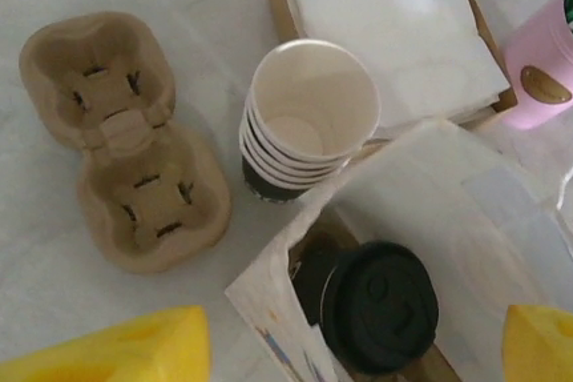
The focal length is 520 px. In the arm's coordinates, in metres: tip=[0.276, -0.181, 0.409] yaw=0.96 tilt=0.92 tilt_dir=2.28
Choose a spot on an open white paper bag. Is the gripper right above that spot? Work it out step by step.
Open white paper bag: at (465, 214)
Spot straight below the gripper: (207, 362)
Offset right in the image ≈ 0.134 m
Offset up in the image ≈ 0.083 m
Image right, in the arm's axes = (cos(yaw), sin(yaw)) = (cos(0.96), sin(0.96)) = (0.574, 0.819)
Image up, in the arm's axes = (-sin(yaw), cos(yaw)) = (-0.819, 0.574)
Move = offset right × image right + offset up × image up = 0.134 × (0.574, 0.819) + 0.083 × (-0.819, 0.574) = (0.009, 0.157) m
Goal = tip + move = (0.276, -0.181) + (0.009, 0.157) = (0.285, -0.024) m
Distance to move = √(0.009² + 0.157²) = 0.157 m
Lined up (within 0.02 m)? 0.157 ≥ 0.02, so no
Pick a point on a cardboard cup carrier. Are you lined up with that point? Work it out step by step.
Cardboard cup carrier: at (126, 141)
Spot straight below the gripper: (207, 362)
Offset right in the image ≈ -0.083 m
Offset up in the image ≈ 0.159 m
Image right, in the arm's axes = (cos(yaw), sin(yaw)) = (cos(0.96), sin(0.96)) = (0.574, 0.819)
Image up, in the arm's axes = (-sin(yaw), cos(yaw)) = (-0.819, 0.574)
Move = offset right × image right + offset up × image up = -0.083 × (0.574, 0.819) + 0.159 × (-0.819, 0.574) = (-0.178, 0.023) m
Goal = tip + move = (0.276, -0.181) + (-0.178, 0.023) = (0.098, -0.158) m
Distance to move = √((-0.178)² + 0.023²) = 0.179 m
Lined up (within 0.02 m)? 0.179 ≥ 0.02, so no
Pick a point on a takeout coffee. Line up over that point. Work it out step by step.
Takeout coffee: at (379, 305)
Spot straight below the gripper: (207, 362)
Offset right in the image ≈ 0.096 m
Offset up in the image ≈ 0.033 m
Image right, in the arm's axes = (cos(yaw), sin(yaw)) = (cos(0.96), sin(0.96)) = (0.574, 0.819)
Image up, in the arm's axes = (-sin(yaw), cos(yaw)) = (-0.819, 0.574)
Move = offset right × image right + offset up × image up = 0.096 × (0.574, 0.819) + 0.033 × (-0.819, 0.574) = (0.028, 0.098) m
Goal = tip + move = (0.276, -0.181) + (0.028, 0.098) = (0.304, -0.083) m
Distance to move = √(0.028² + 0.098²) = 0.102 m
Lined up to begin with (within 0.02 m)? 0.102 ≥ 0.02, so no
